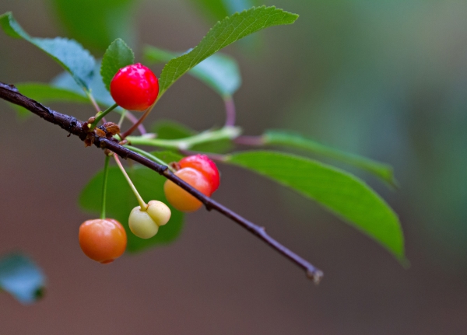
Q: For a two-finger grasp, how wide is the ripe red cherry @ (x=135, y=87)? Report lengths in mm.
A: 12 mm
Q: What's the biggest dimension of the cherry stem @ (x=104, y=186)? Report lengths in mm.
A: 16 mm
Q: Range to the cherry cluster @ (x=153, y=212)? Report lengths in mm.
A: 154 mm
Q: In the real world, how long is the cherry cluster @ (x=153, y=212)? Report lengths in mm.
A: 48 mm
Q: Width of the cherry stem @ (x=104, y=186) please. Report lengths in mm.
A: 1 mm
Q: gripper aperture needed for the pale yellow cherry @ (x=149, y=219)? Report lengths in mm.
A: 8 mm
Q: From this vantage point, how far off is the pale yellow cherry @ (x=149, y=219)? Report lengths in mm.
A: 153 mm
